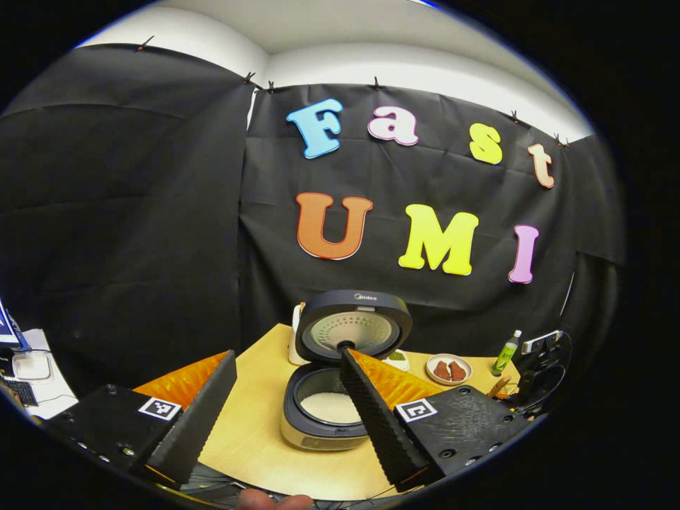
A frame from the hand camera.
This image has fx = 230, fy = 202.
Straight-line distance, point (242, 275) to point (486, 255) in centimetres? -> 107.5 cm
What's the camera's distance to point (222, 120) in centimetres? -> 67.7 cm
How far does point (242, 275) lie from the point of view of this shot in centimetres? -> 93.4 cm
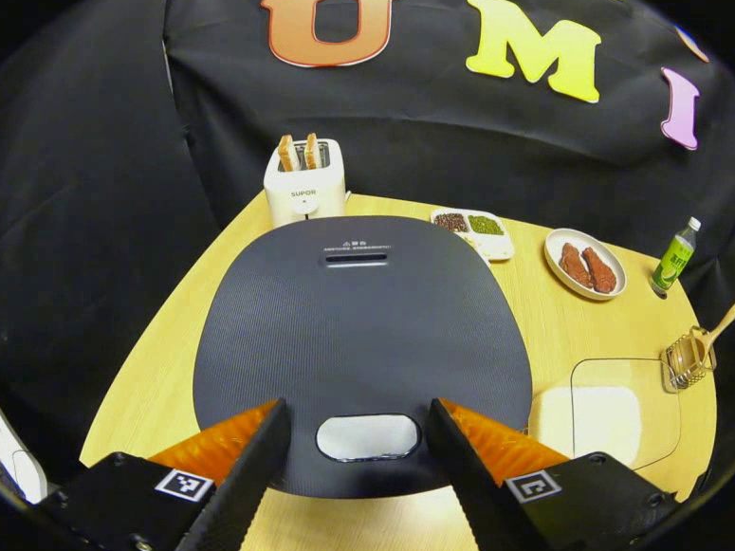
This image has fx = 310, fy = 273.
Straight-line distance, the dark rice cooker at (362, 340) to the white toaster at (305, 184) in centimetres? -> 27.8 cm
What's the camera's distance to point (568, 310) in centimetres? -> 39.2 cm
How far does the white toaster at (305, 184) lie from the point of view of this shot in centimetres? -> 36.8 cm
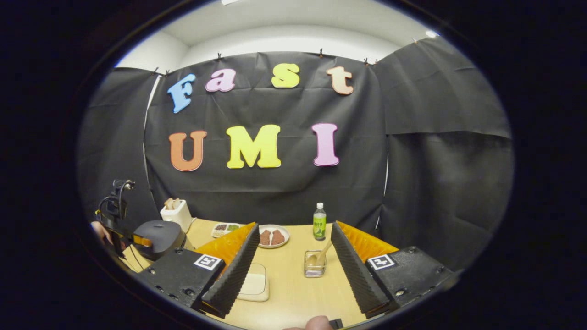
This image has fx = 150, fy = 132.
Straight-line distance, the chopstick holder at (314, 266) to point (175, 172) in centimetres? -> 100.8 cm
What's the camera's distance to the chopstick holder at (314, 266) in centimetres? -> 39.3 cm
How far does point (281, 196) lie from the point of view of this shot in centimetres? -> 93.8 cm
